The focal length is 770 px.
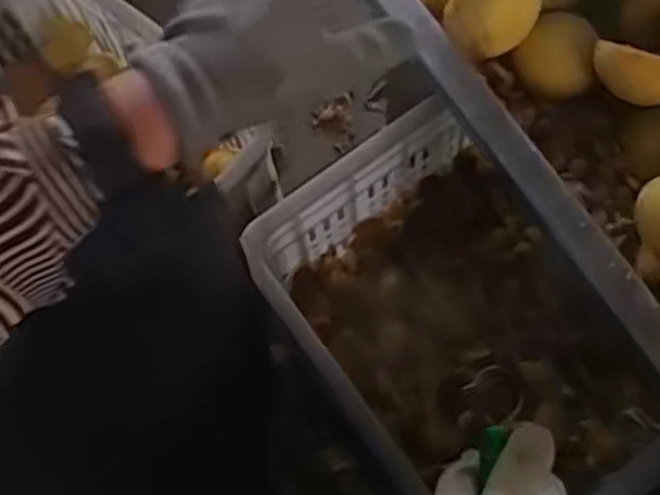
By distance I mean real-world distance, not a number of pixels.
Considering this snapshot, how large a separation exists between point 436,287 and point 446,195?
0.337ft

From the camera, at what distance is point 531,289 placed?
2.380 feet

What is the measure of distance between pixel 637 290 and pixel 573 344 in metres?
0.263

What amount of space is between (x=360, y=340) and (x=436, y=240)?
12.7cm

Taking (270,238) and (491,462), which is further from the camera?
(270,238)

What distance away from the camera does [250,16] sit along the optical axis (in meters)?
0.380

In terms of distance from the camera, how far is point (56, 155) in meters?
0.349

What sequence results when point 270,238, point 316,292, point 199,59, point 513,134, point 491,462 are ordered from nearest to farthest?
point 199,59
point 491,462
point 513,134
point 270,238
point 316,292

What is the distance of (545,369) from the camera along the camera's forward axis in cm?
68.5

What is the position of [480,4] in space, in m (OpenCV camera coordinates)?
(0.096, -0.155, 0.489)

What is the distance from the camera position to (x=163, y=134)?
1.206 feet

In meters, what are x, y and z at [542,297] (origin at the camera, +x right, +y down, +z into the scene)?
(0.200, 0.048, 0.718)

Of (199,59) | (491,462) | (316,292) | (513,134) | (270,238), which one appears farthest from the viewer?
(316,292)

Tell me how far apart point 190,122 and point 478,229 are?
0.454 m

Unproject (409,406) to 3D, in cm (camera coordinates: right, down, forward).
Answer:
(7.1, 14.1, 67.9)

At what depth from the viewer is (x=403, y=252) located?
766 mm

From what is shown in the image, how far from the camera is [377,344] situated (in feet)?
2.392

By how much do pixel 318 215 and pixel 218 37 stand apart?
1.041ft

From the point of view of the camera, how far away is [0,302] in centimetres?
36.3

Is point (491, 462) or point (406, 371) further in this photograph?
point (406, 371)

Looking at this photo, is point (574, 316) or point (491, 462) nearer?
point (491, 462)

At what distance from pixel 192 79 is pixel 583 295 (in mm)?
467

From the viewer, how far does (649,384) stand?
28.62 inches
